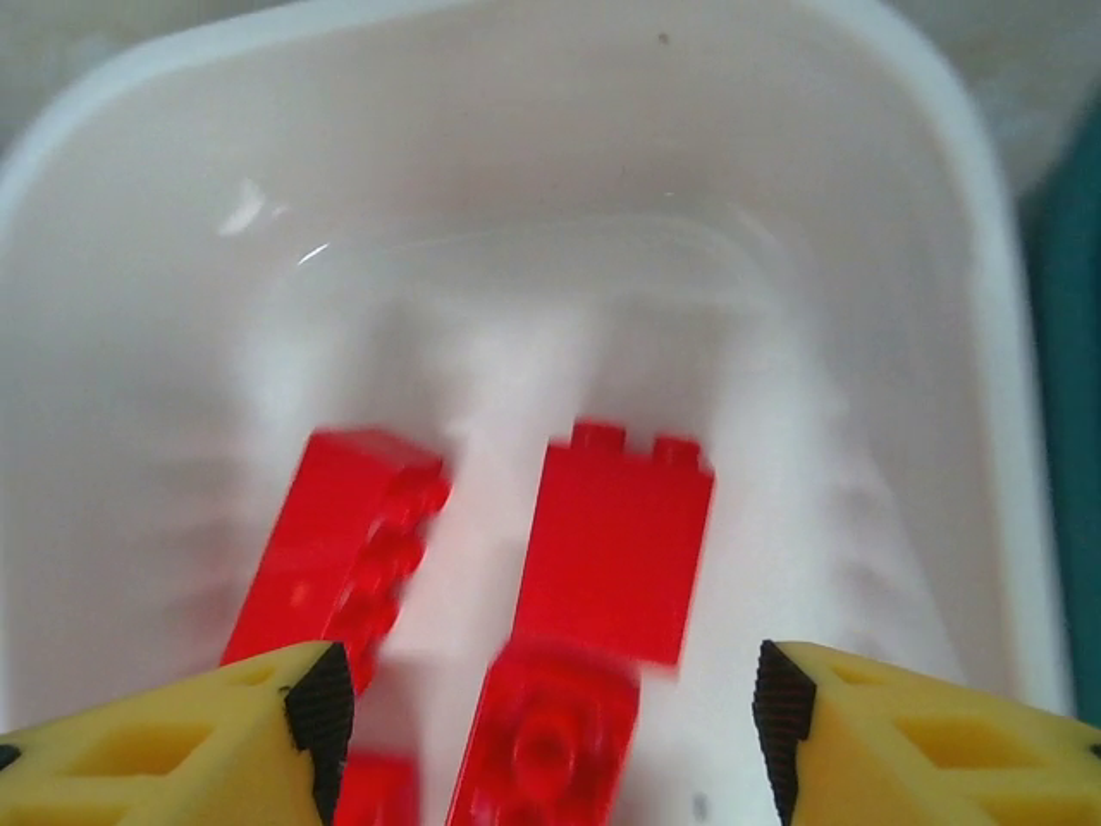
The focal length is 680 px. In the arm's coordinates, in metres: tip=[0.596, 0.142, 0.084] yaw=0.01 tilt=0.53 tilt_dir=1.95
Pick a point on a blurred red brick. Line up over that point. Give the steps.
Blurred red brick: pixel (551, 740)
Spot straight below the gripper: (594, 611)
Gap right in the picture ≈ -0.009 m
Gap up in the picture ≈ -0.027 m
Picture right, in the arm's axes = (cos(yaw), sin(yaw)) = (cos(0.01), sin(0.01)) = (1.000, 0.010)
Picture up, in the arm's axes = (-sin(yaw), cos(yaw)) = (-0.010, 1.000)
Move = gap right × picture right + gap up × picture up = -0.009 × (1.000, 0.010) + (-0.027) × (-0.010, 1.000) = (-0.009, -0.027) m
Goal = tip + move = (0.596, 0.142) + (-0.009, -0.027) = (0.587, 0.115) m
Length of the move = √((-0.009)² + (-0.027)²) = 0.028 m
Lined up to begin with (within 0.02 m)? 0.028 ≥ 0.02, so no
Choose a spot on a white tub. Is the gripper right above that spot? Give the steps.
White tub: pixel (516, 104)
Spot straight below the gripper: (594, 611)
Gap right in the picture ≈ -0.011 m
Gap up in the picture ≈ 0.092 m
Picture right, in the arm's axes = (cos(yaw), sin(yaw)) = (cos(0.01), sin(0.01)) = (1.000, 0.010)
Picture up, in the arm's axes = (-sin(yaw), cos(yaw)) = (-0.010, 1.000)
Move = gap right × picture right + gap up × picture up = -0.011 × (1.000, 0.010) + 0.092 × (-0.010, 1.000) = (-0.012, 0.092) m
Goal = tip + move = (0.596, 0.142) + (-0.012, 0.092) = (0.584, 0.234) m
Length of the move = √((-0.012)² + 0.092²) = 0.093 m
Lined up (within 0.02 m)? 0.093 ≥ 0.02, so no
